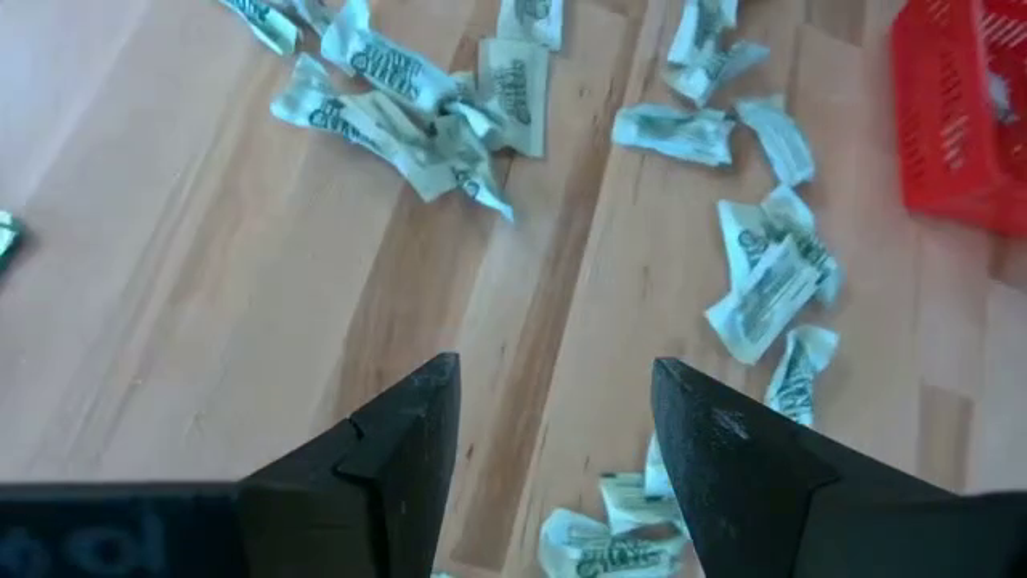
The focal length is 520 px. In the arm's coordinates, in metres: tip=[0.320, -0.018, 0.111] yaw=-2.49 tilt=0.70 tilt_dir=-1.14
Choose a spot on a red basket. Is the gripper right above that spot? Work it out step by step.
Red basket: at (957, 37)
Spot straight below the gripper: (493, 428)
Offset right in the picture ≈ 0.221 m
Offset up in the picture ≈ 0.185 m
Picture right, in the arm's axes = (cos(yaw), sin(yaw)) = (cos(-2.49), sin(-2.49)) = (-0.795, -0.606)
Picture up, in the arm's axes = (-sin(yaw), cos(yaw)) = (0.606, -0.795)
Move = offset right · picture right + offset up · picture up = 0.221 · (-0.795, -0.606) + 0.185 · (0.606, -0.795) = (-0.064, -0.281) m
New position = tip + move = (0.320, -0.018) + (-0.064, -0.281) = (0.256, -0.299) m
Distance to move = √((-0.064)² + (-0.281)²) = 0.288 m
Lined up (within 0.02 m)? 0.288 ≥ 0.02, so no
